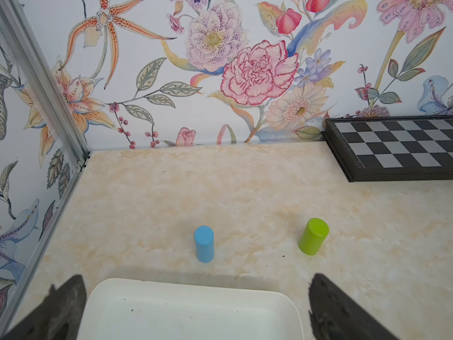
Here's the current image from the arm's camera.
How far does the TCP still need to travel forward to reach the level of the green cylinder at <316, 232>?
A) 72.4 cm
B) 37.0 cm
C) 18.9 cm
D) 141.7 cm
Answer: C
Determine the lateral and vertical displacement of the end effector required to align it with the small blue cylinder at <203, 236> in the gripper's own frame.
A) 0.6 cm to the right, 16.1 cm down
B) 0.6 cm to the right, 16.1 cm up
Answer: A
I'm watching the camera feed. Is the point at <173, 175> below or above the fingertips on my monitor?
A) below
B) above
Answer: B
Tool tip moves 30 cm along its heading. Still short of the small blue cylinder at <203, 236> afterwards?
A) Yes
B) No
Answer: B
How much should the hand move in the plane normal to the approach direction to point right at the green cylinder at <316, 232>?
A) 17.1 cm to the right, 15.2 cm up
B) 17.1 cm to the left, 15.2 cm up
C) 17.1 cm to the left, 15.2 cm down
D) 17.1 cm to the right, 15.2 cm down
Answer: D
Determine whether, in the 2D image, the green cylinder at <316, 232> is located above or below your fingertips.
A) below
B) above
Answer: B
